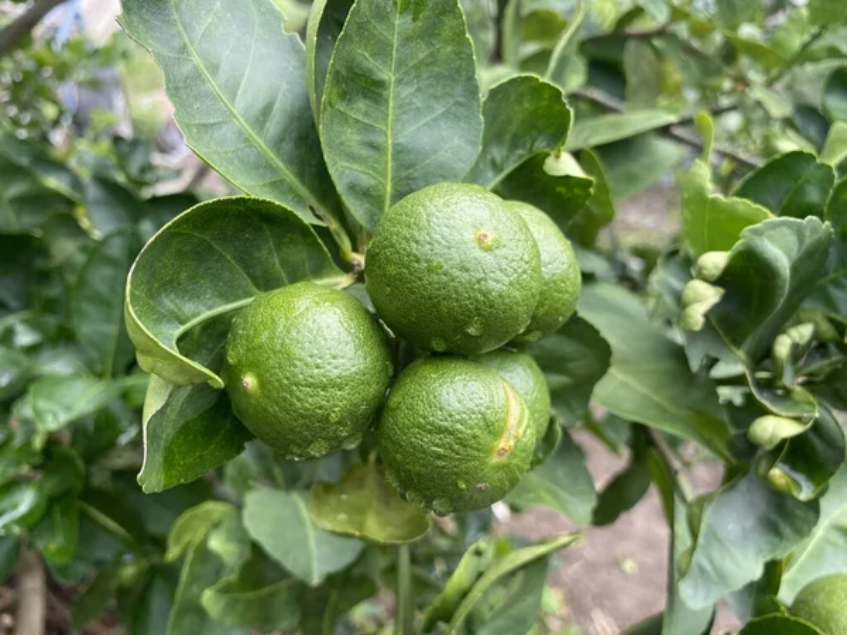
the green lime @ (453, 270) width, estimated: 46 mm
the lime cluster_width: 94 mm
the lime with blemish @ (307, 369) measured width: 45 mm
